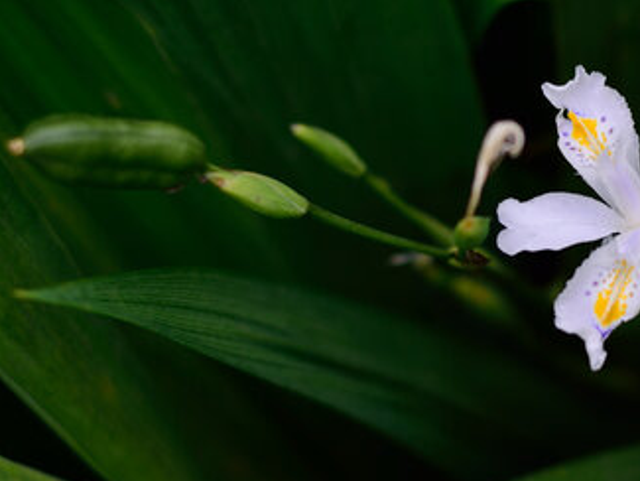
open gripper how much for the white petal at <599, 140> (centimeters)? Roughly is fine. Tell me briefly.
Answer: The width of the white petal at <599, 140> is 1 centimeter.
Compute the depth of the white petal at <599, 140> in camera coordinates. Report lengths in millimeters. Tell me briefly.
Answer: The z-distance from the camera to the white petal at <599, 140> is 243 millimeters.
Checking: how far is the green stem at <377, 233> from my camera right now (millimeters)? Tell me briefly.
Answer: The green stem at <377, 233> appears at a camera distance of 235 millimeters.
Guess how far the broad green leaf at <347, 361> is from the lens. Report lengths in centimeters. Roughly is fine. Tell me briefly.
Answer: The broad green leaf at <347, 361> is at a depth of 26 centimeters.
